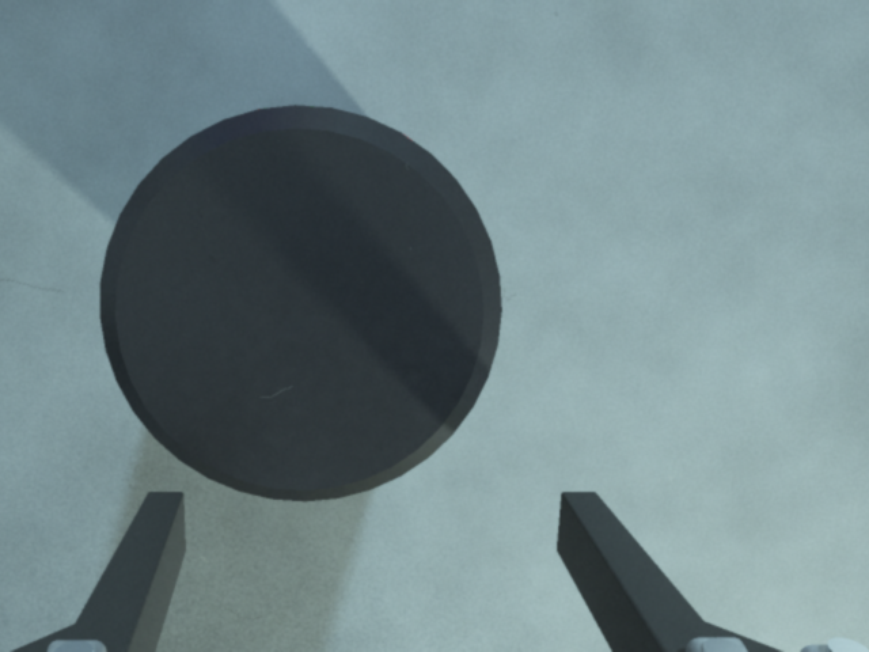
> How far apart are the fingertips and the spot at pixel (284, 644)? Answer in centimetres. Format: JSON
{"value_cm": 15.7}
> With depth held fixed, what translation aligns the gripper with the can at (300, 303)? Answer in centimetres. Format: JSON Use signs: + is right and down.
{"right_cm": -1.3, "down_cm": -3.8}
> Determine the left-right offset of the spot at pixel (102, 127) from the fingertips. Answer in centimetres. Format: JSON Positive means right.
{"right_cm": -7.4}
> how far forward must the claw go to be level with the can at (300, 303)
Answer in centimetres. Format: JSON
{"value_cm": 1.0}
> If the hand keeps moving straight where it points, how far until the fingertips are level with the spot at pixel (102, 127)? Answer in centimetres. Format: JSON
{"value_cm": 12.3}
